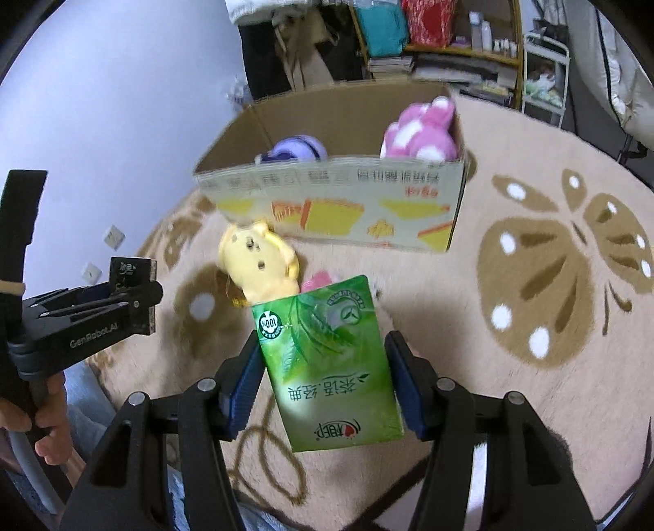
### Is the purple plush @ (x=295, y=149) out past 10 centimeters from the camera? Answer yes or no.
Yes.

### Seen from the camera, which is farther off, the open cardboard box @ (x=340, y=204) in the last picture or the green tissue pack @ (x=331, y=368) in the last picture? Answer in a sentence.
Comparing how far the open cardboard box @ (x=340, y=204) in the last picture and the green tissue pack @ (x=331, y=368) in the last picture are from the camera, the farther is the open cardboard box.

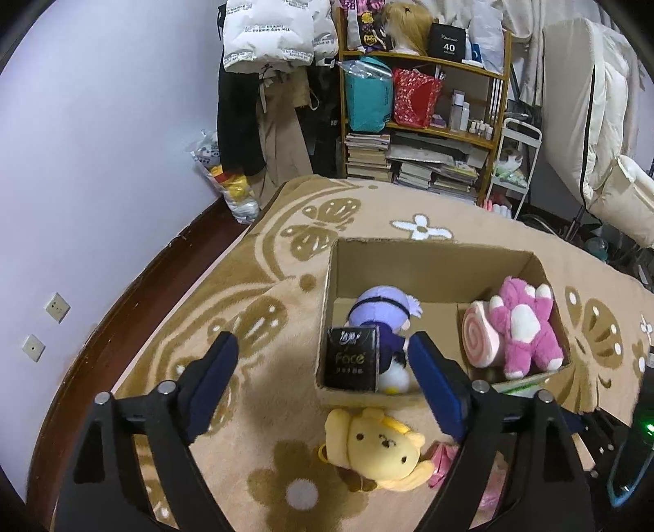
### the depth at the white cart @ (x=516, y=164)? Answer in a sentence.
The image puts the white cart @ (x=516, y=164) at a depth of 81.4 centimeters.

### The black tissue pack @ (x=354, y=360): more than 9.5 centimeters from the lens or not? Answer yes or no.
Yes.

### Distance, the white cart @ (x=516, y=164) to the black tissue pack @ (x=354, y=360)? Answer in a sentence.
Taking depth into account, the white cart @ (x=516, y=164) and the black tissue pack @ (x=354, y=360) are 116.4 centimeters apart.

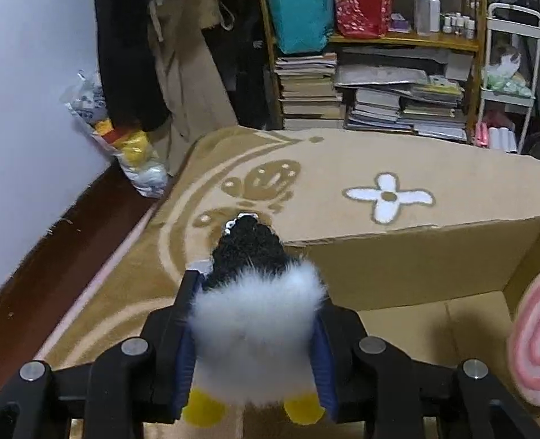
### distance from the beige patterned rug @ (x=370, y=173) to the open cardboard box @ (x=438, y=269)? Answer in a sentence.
The real-world distance between the beige patterned rug @ (x=370, y=173) and the open cardboard box @ (x=438, y=269) is approximately 22.7 centimeters.

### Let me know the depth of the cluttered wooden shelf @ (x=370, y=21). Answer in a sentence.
The image puts the cluttered wooden shelf @ (x=370, y=21) at a depth of 88.4 centimeters.

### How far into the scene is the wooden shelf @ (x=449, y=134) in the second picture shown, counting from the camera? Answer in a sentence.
Relative to the camera, the wooden shelf @ (x=449, y=134) in the second picture shown sits at a depth of 86.7 centimeters.

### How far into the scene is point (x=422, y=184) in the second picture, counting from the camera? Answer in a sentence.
The depth of point (x=422, y=184) in the second picture is 106.7 centimeters.

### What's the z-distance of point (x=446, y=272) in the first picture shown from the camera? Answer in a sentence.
Relative to the camera, point (x=446, y=272) in the first picture shown sits at a depth of 21.3 centimeters.

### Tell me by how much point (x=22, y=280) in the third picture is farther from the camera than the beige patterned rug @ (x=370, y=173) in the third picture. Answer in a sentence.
The distance from the camera to point (x=22, y=280) in the third picture minus the distance to the beige patterned rug @ (x=370, y=173) in the third picture comes out to 43.2 centimeters.

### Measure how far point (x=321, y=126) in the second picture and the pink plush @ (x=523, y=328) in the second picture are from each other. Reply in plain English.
Straight-line distance, point (x=321, y=126) in the second picture to the pink plush @ (x=523, y=328) in the second picture: 115.1 centimeters.

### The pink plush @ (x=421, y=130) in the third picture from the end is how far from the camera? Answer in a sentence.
The pink plush @ (x=421, y=130) in the third picture from the end appears at a camera distance of 16.4 centimeters.

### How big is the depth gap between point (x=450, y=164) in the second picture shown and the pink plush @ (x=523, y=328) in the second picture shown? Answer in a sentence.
Point (x=450, y=164) in the second picture shown is farther from the camera than the pink plush @ (x=523, y=328) in the second picture shown by 78.6 centimeters.

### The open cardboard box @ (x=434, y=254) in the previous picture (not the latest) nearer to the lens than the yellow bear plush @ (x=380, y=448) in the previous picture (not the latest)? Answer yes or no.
No.

